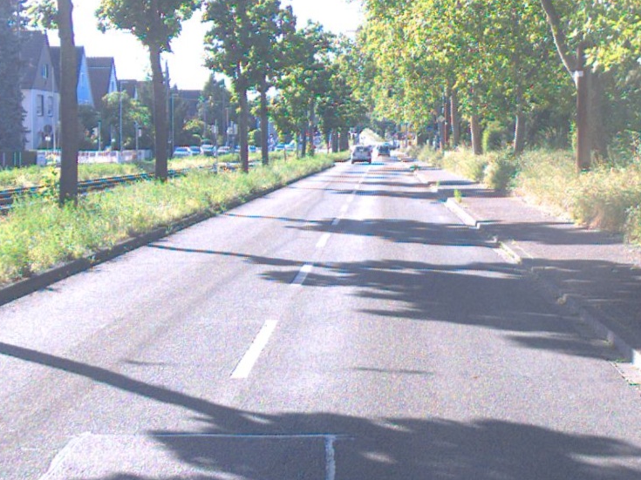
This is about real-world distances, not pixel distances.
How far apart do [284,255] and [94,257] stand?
101 inches

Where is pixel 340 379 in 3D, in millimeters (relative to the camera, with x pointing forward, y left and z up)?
(9256, -135, -863)

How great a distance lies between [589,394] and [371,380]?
4.71 ft

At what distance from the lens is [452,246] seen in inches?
811

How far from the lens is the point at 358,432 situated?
7479 millimetres

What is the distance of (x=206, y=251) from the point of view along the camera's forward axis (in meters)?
19.6

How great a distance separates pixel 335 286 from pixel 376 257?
3.67m

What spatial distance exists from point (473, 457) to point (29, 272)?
9.49 m

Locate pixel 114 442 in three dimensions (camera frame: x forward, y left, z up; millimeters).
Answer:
(7408, 1050, -986)

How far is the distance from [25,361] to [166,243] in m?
11.4

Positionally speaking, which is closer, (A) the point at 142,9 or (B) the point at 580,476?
(B) the point at 580,476

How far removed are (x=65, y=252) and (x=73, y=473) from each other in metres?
11.0

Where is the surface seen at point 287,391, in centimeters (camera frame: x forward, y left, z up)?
(876, 20, -88)

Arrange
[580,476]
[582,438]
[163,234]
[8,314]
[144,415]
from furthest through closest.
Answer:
1. [163,234]
2. [8,314]
3. [144,415]
4. [582,438]
5. [580,476]

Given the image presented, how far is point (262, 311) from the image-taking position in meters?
12.9

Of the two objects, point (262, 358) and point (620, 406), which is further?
point (262, 358)

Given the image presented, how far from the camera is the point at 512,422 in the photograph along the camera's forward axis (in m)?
7.83

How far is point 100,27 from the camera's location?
3227 centimetres

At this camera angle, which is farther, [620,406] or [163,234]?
[163,234]

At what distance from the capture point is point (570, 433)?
749 centimetres

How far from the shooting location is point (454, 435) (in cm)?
746

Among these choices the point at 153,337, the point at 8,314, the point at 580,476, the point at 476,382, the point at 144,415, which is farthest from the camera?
the point at 8,314

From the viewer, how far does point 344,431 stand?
24.9ft
